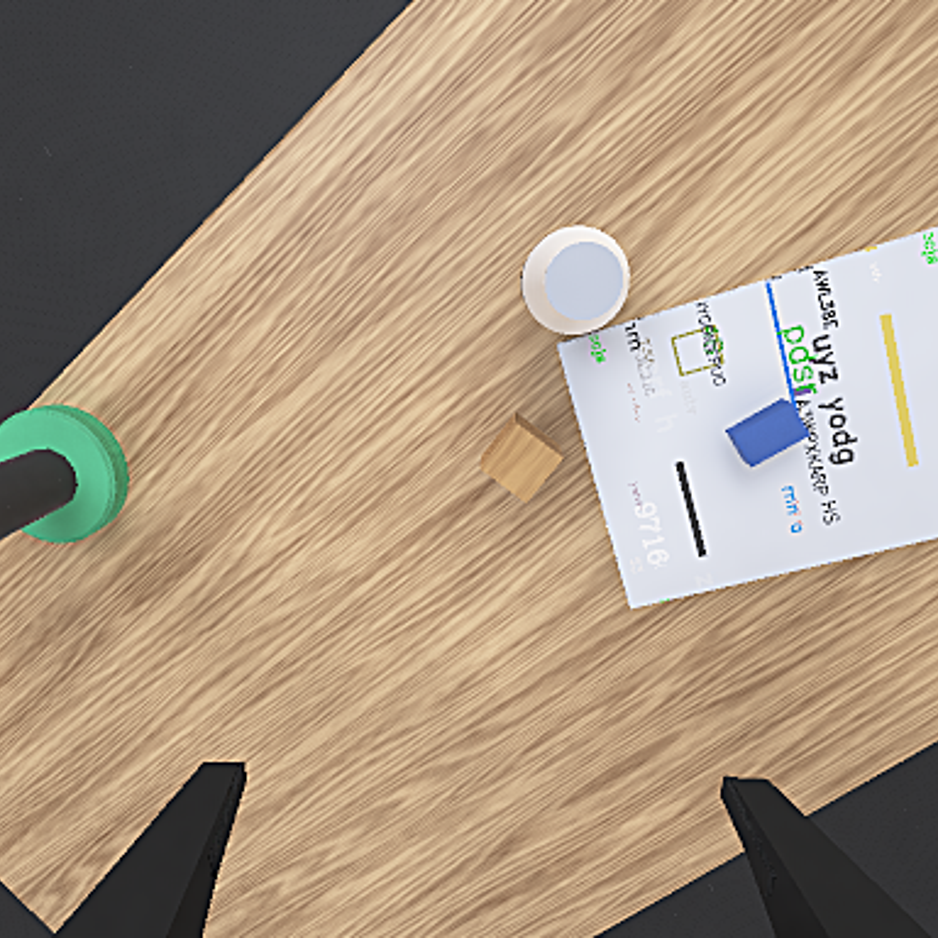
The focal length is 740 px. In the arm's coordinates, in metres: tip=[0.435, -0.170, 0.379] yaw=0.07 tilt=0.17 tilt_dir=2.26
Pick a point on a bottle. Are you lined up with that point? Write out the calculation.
Bottle: at (575, 279)
Spot straight below the gripper: (504, 423)
Offset right in the picture ≈ 0.026 m
Offset up in the picture ≈ 0.084 m
Picture right, in the arm's axes = (cos(yaw), sin(yaw)) = (cos(0.07), sin(0.07)) = (0.998, 0.070)
Picture up, in the arm's axes = (-sin(yaw), cos(yaw)) = (-0.070, 0.998)
Move = offset right × picture right + offset up × picture up = 0.026 × (0.998, 0.070) + 0.084 × (-0.070, 0.998) = (0.020, 0.086) m
Goal = tip + move = (0.435, -0.170) + (0.020, 0.086) = (0.455, -0.084) m
Distance to move = √(0.020² + 0.086²) = 0.088 m
Lined up (within 0.02 m)? 0.088 ≥ 0.02, so no
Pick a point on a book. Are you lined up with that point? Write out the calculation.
Book: at (868, 389)
Spot straight below the gripper: (504, 423)
Offset right in the picture ≈ 0.198 m
Offset up in the picture ≈ 0.028 m
Picture right, in the arm's axes = (cos(yaw), sin(yaw)) = (cos(0.07), sin(0.07)) = (0.998, 0.070)
Picture up, in the arm's axes = (-sin(yaw), cos(yaw)) = (-0.070, 0.998)
Move = offset right × picture right + offset up × picture up = 0.198 × (0.998, 0.070) + 0.028 × (-0.070, 0.998) = (0.196, 0.042) m
Goal = tip + move = (0.435, -0.170) + (0.196, 0.042) = (0.631, -0.128) m
Distance to move = √(0.196² + 0.042²) = 0.200 m
Lined up (within 0.02 m)? 0.200 ≥ 0.02, so no
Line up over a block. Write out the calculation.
Block: at (521, 458)
Spot straight below the gripper: (504, 423)
Offset right in the picture ≈ 0.010 m
Offset up in the picture ≈ -0.013 m
Picture right, in the arm's axes = (cos(yaw), sin(yaw)) = (cos(0.07), sin(0.07)) = (0.998, 0.070)
Picture up, in the arm's axes = (-sin(yaw), cos(yaw)) = (-0.070, 0.998)
Move = offset right × picture right + offset up × picture up = 0.010 × (0.998, 0.070) + (-0.013) × (-0.070, 0.998) = (0.011, -0.012) m
Goal = tip + move = (0.435, -0.170) + (0.011, -0.012) = (0.446, -0.182) m
Distance to move = √(0.011² + (-0.012)²) = 0.016 m
Lined up before the move (within 0.02 m)? 0.016 < 0.02, so yes
